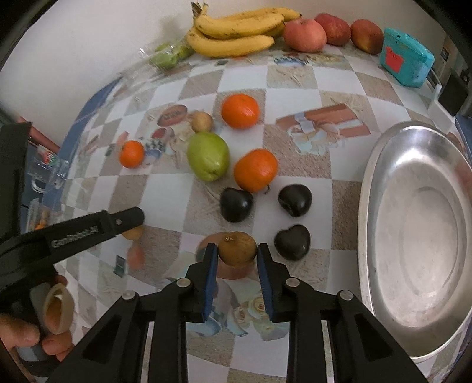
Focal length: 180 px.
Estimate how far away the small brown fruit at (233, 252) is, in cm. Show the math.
Real size ≈ 2.5 cm
Opposite edges: (224, 262), (250, 236)
Size in the image = √((250 - 224)² + (262 - 236)²) = 37 px
Distance from the camera = focal length × real size / size in the image = 180 × 2.5 / 37 = 12.2 cm
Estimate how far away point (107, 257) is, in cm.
18.4
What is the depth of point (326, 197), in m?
0.140
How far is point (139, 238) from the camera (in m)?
0.178
